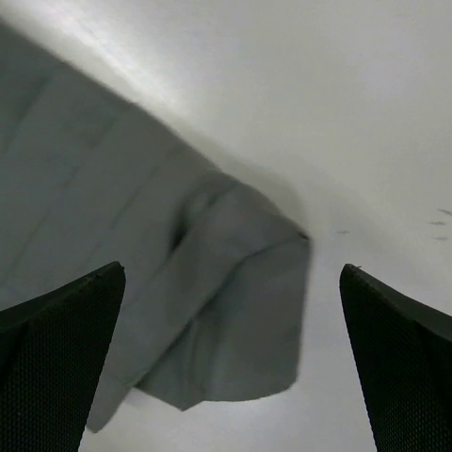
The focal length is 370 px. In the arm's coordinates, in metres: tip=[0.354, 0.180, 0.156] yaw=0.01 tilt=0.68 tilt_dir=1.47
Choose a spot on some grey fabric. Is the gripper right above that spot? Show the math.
Grey fabric: pixel (62, 181)
Spot straight below the gripper: (224, 219)
Error right in the image ≈ -0.115 m
Error up in the image ≈ 0.026 m
Image right, in the arm's axes = (cos(yaw), sin(yaw)) = (cos(0.01), sin(0.01)) = (1.000, 0.010)
Image up, in the arm's axes = (-sin(yaw), cos(yaw)) = (-0.010, 1.000)
Move = error right × image right + error up × image up = -0.115 × (1.000, 0.010) + 0.026 × (-0.010, 1.000) = (-0.115, 0.025) m
New position = tip + move = (0.354, 0.180) + (-0.115, 0.025) = (0.239, 0.205) m
Distance to move = √((-0.115)² + 0.025²) = 0.118 m
Lined up (within 0.02 m)? 0.118 ≥ 0.02, so no
